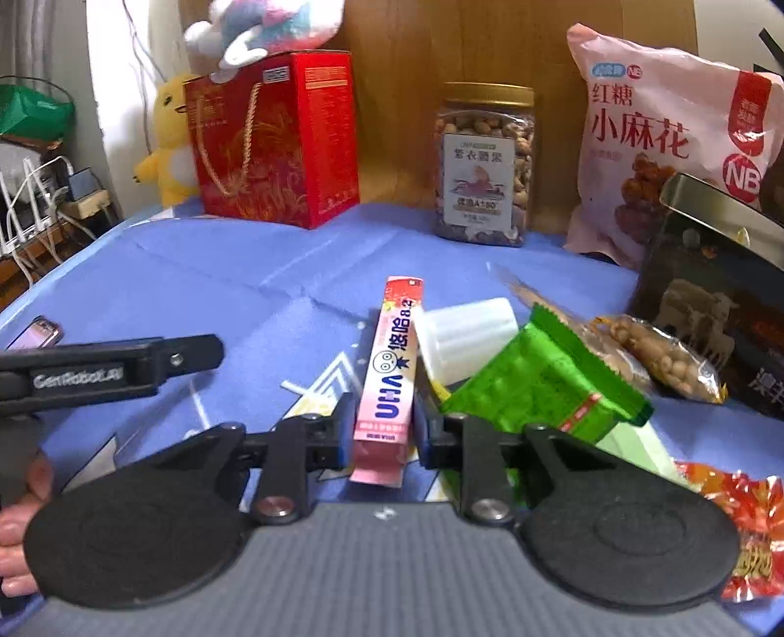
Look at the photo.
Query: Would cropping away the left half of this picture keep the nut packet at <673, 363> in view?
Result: yes
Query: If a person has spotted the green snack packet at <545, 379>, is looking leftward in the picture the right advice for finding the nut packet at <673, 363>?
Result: no
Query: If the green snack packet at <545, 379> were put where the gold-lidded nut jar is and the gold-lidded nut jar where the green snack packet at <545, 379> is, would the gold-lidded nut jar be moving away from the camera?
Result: no
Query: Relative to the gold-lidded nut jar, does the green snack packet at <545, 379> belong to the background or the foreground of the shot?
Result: the foreground
